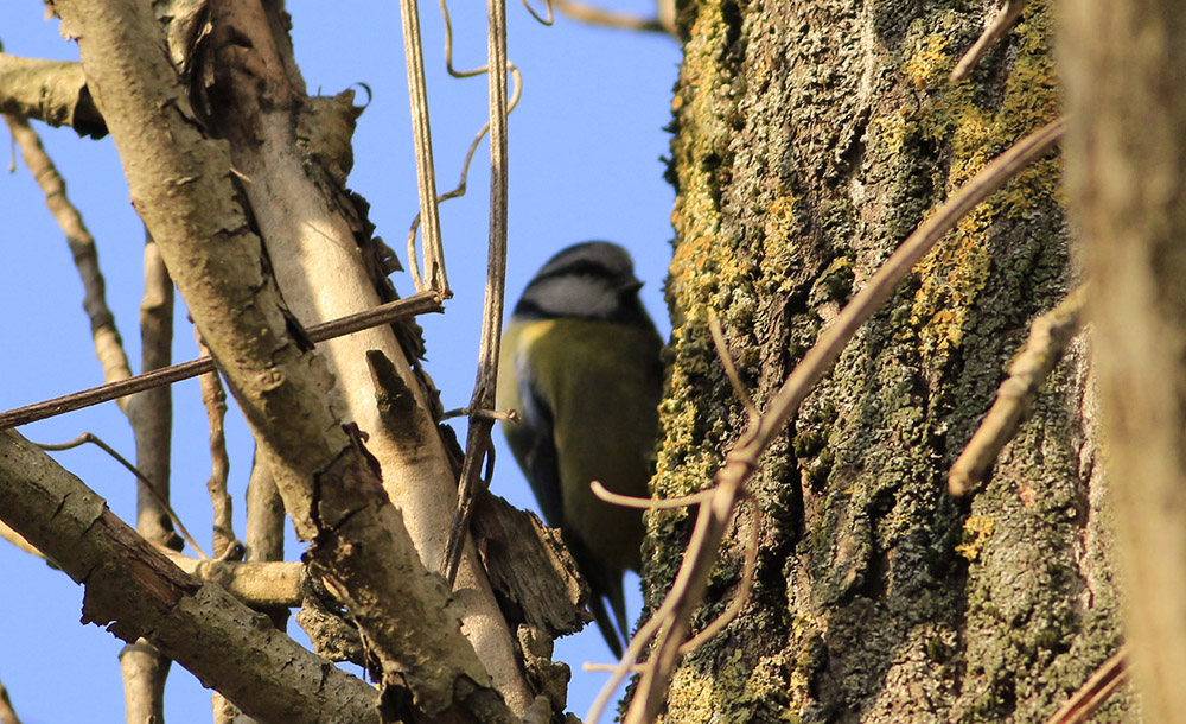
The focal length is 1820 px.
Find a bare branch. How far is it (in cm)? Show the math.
Pixel: (217, 459)
Edge pixels: (198, 336), (224, 557)
Apparent span = √((224 - 198)² + (557 - 336)²) = 223 px
Actual span ≈ 6.5 cm
Distance = focal length · actual span / apparent span = 1820 · 6.5 / 223 = 53.0 cm
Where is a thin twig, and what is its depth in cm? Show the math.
Pixel: (152, 406)
Edge pixels: (148, 235), (152, 709)
Apparent span = √((152 - 148)² + (709 - 235)²) = 474 px
Actual span ≈ 14.2 cm
Distance = focal length · actual span / apparent span = 1820 · 14.2 / 474 = 54.5 cm
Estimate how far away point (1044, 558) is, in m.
0.38
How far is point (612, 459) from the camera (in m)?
0.57
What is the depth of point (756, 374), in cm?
44.2
